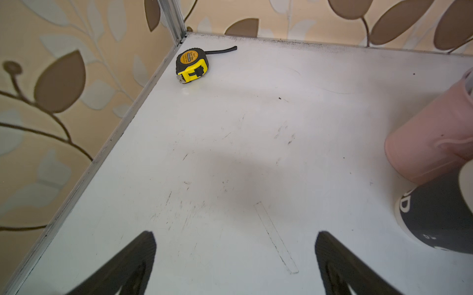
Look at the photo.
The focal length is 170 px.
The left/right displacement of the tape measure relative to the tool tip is 9.3 cm to the left.
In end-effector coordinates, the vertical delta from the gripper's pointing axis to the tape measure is 8.1 cm up.
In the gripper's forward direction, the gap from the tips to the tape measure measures 32.6 cm.
